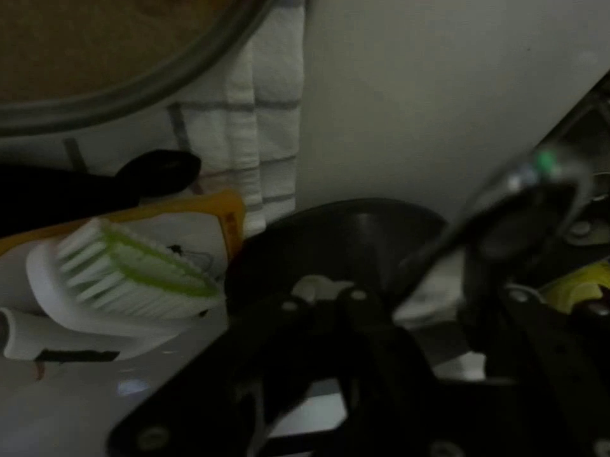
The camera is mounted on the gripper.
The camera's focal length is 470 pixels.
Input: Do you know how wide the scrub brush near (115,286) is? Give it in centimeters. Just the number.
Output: 3.9
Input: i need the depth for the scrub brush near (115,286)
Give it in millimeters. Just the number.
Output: 171
